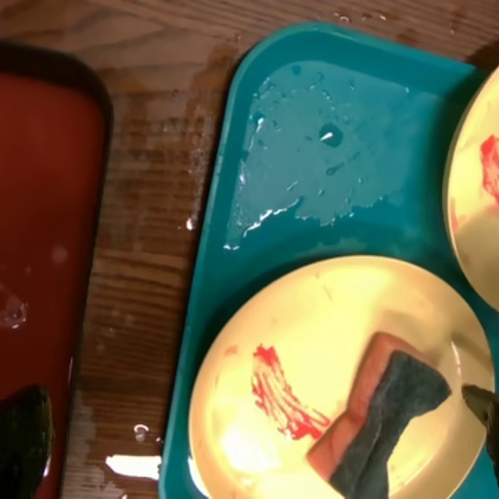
Follow the gripper's pointing line: does it get within 2.4 cm of the turquoise rectangular plastic tray located at 348,101? Yes or no?
no

